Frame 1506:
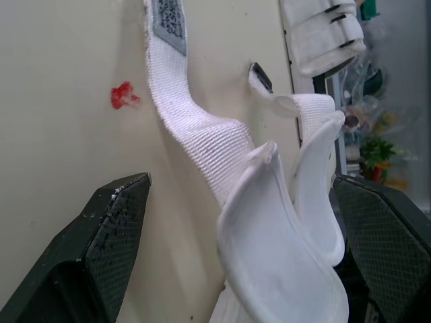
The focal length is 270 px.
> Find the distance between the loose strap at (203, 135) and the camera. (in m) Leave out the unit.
0.083
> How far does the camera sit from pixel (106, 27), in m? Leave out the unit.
0.092
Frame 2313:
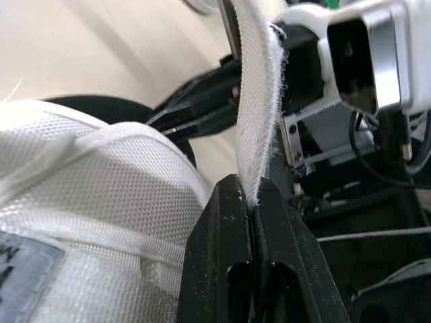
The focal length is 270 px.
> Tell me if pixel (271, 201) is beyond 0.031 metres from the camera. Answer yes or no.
Yes.
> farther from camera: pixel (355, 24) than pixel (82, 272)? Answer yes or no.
Yes.
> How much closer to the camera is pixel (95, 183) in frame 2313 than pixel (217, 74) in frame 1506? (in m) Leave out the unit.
0.062
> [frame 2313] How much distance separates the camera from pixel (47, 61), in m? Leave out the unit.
0.117
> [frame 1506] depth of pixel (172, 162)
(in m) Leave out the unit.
0.110
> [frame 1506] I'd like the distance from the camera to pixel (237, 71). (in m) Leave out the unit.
0.173
